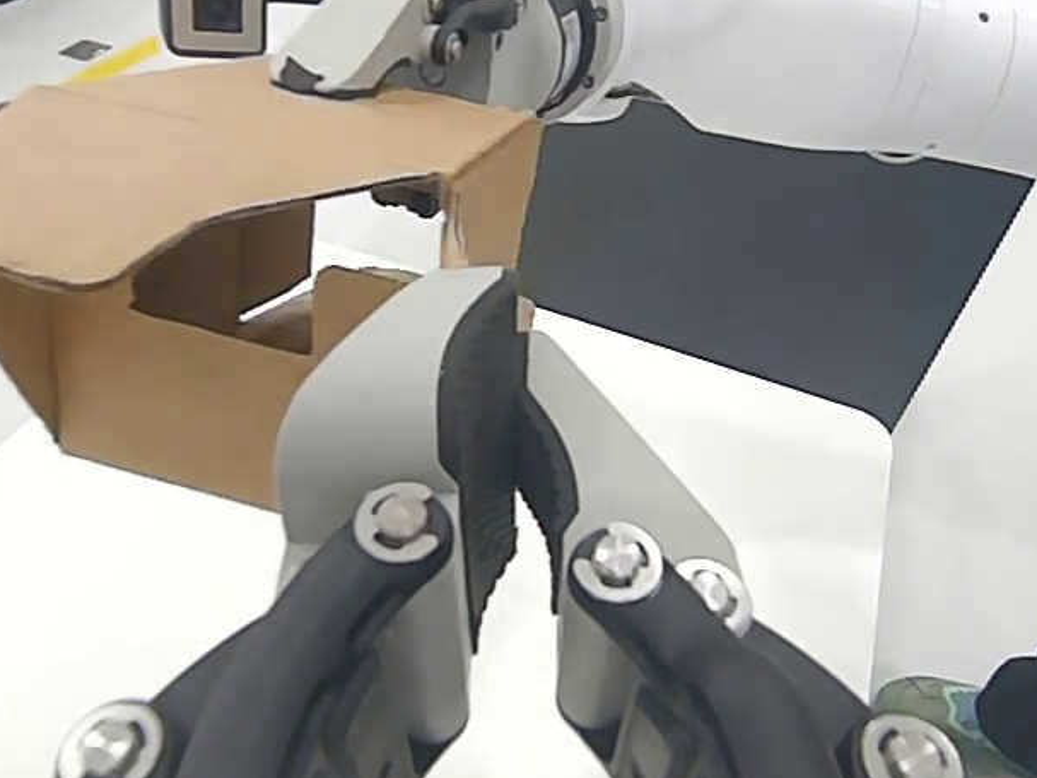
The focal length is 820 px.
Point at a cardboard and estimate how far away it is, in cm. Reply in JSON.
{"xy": [122, 233], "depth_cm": 12.4}
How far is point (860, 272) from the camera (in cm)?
117.8
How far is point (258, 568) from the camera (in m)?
0.519
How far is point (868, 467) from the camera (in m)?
0.610
